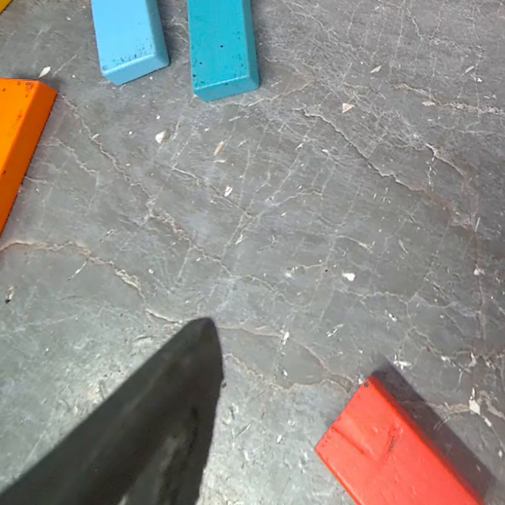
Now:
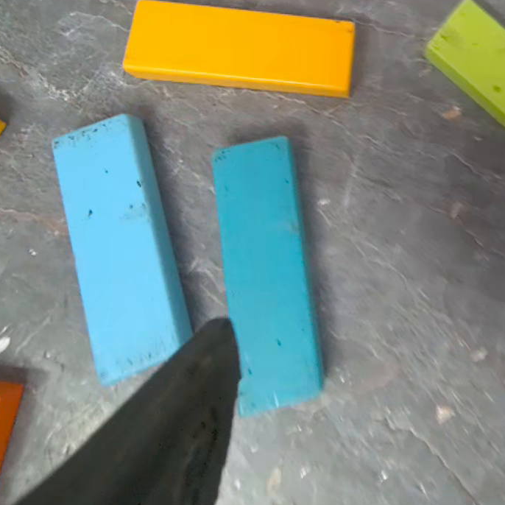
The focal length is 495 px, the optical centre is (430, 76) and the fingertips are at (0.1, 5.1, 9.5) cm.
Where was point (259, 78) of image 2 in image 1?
out of view
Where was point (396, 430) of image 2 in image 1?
[310, 117]
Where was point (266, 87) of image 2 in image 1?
out of view
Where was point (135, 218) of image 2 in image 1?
out of view
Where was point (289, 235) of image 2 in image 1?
out of view
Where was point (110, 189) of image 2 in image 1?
out of view
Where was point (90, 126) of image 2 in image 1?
out of view
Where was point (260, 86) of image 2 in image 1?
out of view
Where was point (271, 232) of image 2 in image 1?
out of view
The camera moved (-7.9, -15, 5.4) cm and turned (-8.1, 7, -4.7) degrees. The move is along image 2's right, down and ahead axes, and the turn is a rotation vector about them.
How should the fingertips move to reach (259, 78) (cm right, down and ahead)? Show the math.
Match in image 1: out of view, so can't triangulate
Depth by eye ≈ 20.5 cm
Right of the camera = (x - centre x) × depth / focal length = (259 - 430) × 20.5 / 495 = -7.1 cm
Down from the camera = (y - centre y) × depth / focal length = (78 - 76) × 20.5 / 495 = 0.1 cm
From the fingertips = (right, down, depth) - fingertips = (-7.1, 0.1, 20.5) - (0.1, 5.1, 9.5) = (-7.2, -5.0, 11.0) cm
Between the fingers? no
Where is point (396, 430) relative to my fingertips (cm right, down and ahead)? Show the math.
Match in image 1: (310, 117)
Lens distortion: small
Corrected for the turn = (310, 117) rotated by (8.1, -7, 4.7) degrees = (244, 34)
Shift in y = 34 - 430 = -396 px
Pixels from centre = 34 - 76 = -42 px
Depth = (focal length × move down - pixels from centre × move ahead) / shift = (495 × (-15) - (-42) × 5.4) / (-396) = (-7425 - (-226.8)) / (-396) = -7198.2 / (-396) = 18.2 cm
Right of the camera ≈ -1.2 cm
Down from the camera ≈ 12.2 cm
From the fingertips = (right, down, depth) - fingertips = (-1.2, 12.2, 18.2) - (0.1, 5.1, 9.5) = (-1.3, 7.1, 8.7) cm
Between the fingers? no
